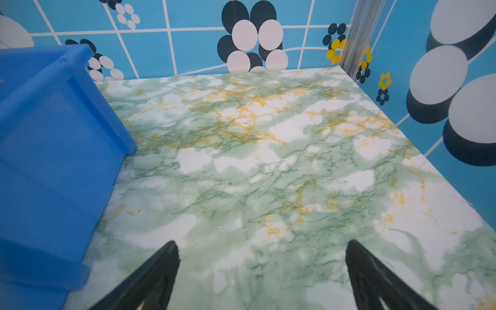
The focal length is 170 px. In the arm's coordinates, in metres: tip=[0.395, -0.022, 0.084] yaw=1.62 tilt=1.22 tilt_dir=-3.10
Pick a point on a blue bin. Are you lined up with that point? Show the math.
Blue bin: at (66, 140)
Spot straight below the gripper: (255, 276)
Error right in the image ~ -0.158 m
Error up in the image ~ 0.079 m
Image right, in the arm's axes = (cos(yaw), sin(yaw)) = (cos(1.62), sin(1.62)) = (-0.049, 0.999)
Image up, in the arm's axes = (-sin(yaw), cos(yaw)) = (-0.999, -0.049)
Move = error right * image right + error up * image up = -0.158 * (-0.049, 0.999) + 0.079 * (-0.999, -0.049) = (-0.071, -0.162) m
Target = tip + move = (0.395, -0.022) + (-0.071, -0.162) = (0.324, -0.184) m
Length of the move = sqrt((-0.071)**2 + (-0.162)**2) = 0.177 m
Lined up (within 0.02 m)? 0.177 >= 0.02, so no
